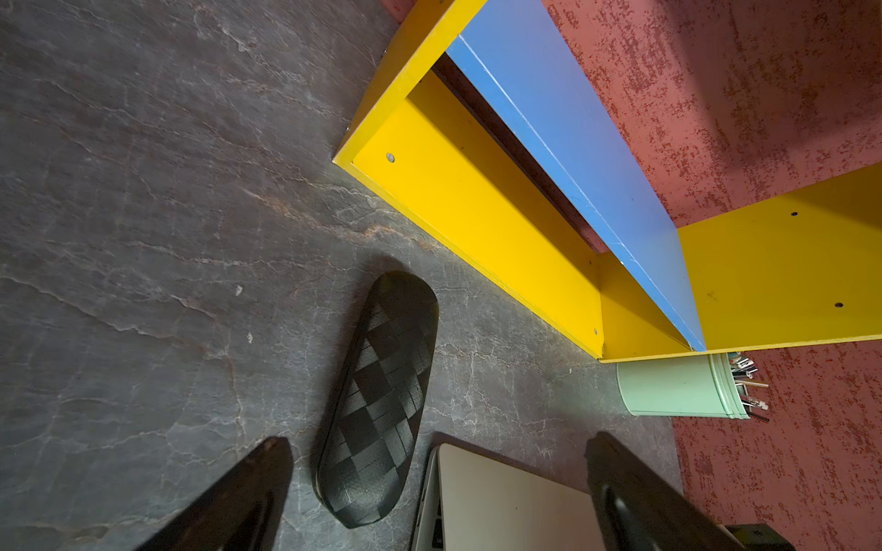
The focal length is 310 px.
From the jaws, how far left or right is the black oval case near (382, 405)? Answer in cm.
Left: 3.6 cm.
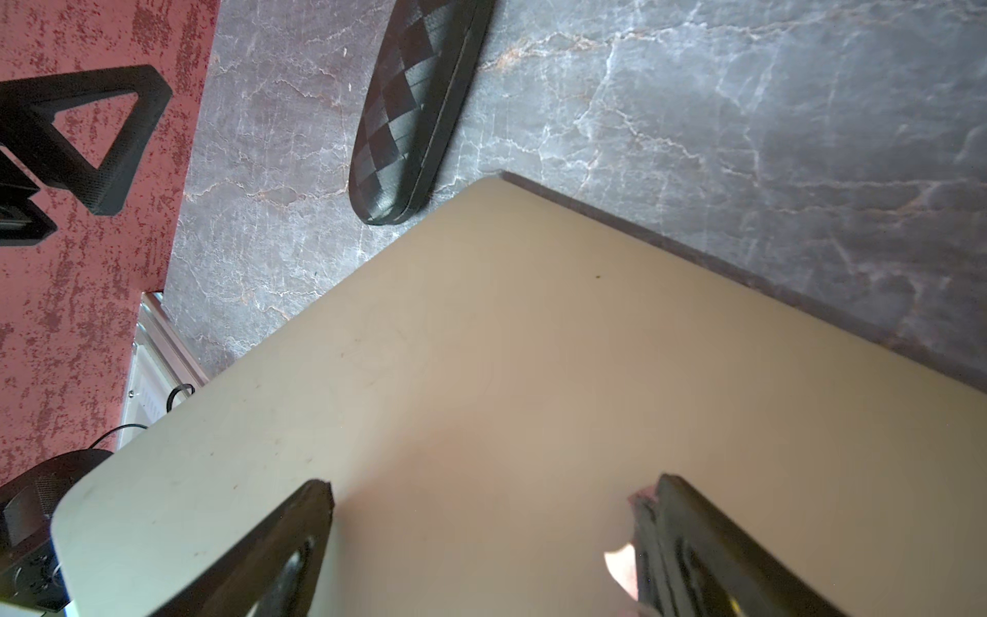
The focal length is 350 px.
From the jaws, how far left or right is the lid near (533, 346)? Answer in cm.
Right: 1.7 cm.
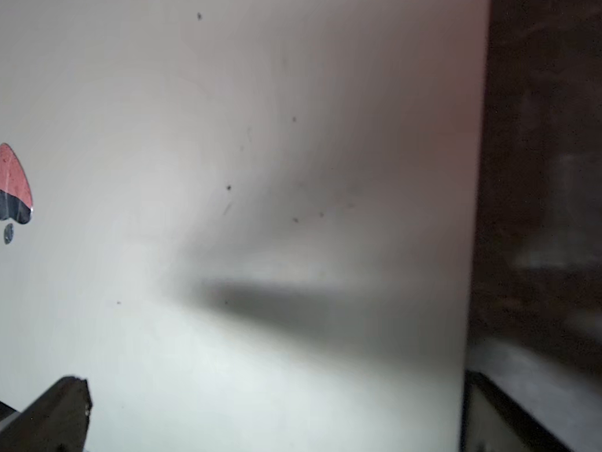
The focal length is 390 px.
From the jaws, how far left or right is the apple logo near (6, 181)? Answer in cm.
Left: 9.6 cm.
